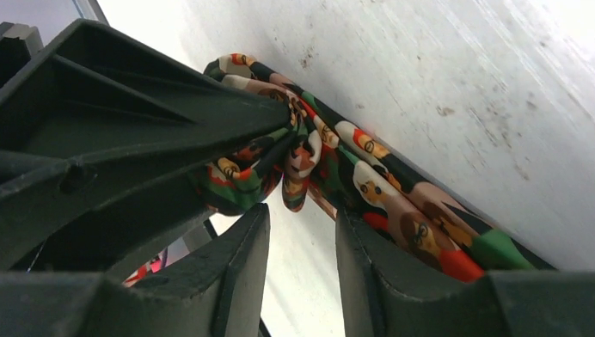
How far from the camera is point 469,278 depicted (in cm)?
9.9

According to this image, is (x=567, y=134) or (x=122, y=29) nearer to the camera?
(x=567, y=134)

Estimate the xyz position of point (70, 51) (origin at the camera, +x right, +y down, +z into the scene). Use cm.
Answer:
(-7.5, -3.9, 12.3)

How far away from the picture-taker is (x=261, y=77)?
16.5 cm

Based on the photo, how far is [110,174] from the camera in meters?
0.105

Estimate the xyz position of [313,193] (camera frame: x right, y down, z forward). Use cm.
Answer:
(0.7, 1.1, 16.0)

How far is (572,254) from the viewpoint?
85mm

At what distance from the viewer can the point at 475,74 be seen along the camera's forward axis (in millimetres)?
88

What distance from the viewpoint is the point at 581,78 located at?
0.071 metres

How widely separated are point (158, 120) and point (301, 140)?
0.051 meters

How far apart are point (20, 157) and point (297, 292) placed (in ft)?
0.606

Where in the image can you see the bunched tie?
(377, 186)

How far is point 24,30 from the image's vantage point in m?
0.123

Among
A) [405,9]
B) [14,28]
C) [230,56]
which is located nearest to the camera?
[405,9]

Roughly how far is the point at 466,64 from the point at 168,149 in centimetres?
8.7

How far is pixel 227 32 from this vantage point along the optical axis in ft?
0.620

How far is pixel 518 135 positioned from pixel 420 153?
3.1 cm
